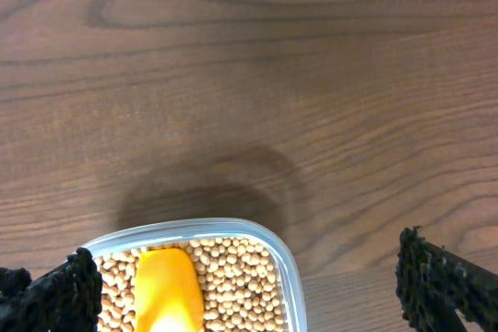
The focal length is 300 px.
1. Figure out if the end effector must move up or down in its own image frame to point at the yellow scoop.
Down
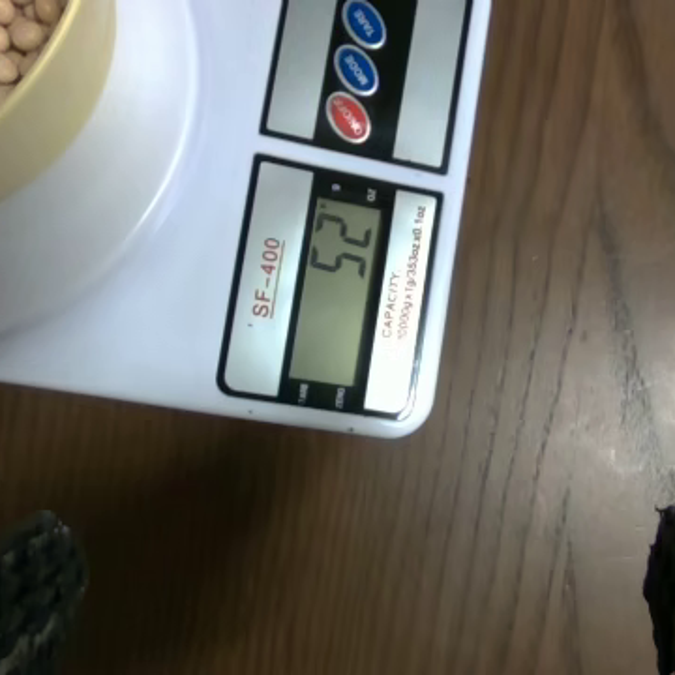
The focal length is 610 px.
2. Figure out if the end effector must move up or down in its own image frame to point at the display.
Up
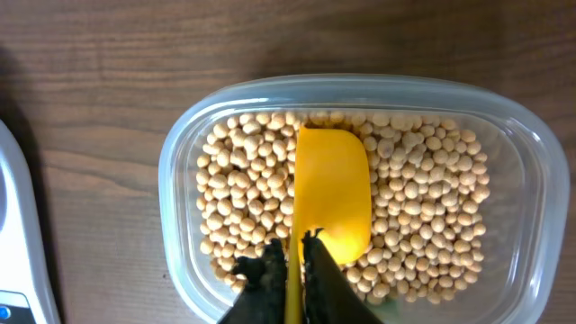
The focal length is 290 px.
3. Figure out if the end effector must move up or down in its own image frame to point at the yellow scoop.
Up
